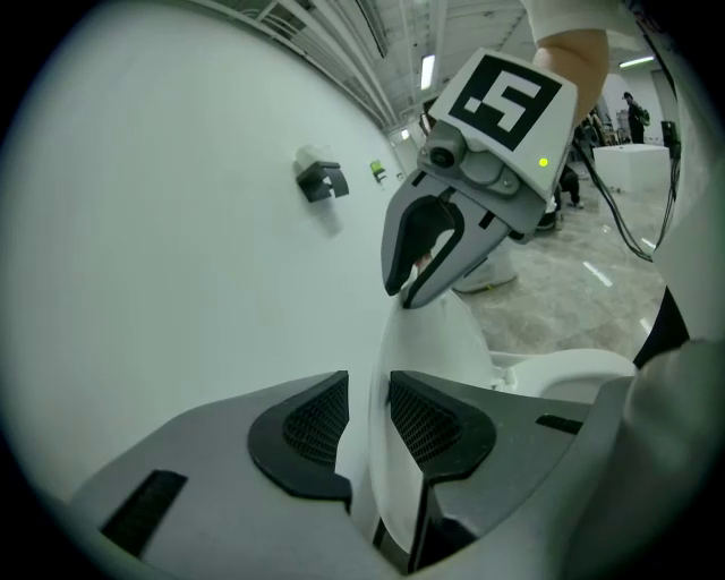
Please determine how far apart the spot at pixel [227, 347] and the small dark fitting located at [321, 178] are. Somewhere around 0.557 meters.
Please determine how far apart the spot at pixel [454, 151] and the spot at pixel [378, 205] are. Somewhere around 1.306 meters.
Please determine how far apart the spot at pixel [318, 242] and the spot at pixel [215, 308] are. Somewhere around 0.370 meters.
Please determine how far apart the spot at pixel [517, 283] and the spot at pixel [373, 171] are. Somewhere around 1.533 meters.
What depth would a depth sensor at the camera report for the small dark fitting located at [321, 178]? It's 0.517 meters away.
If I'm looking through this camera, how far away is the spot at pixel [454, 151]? The depth is 0.091 meters.
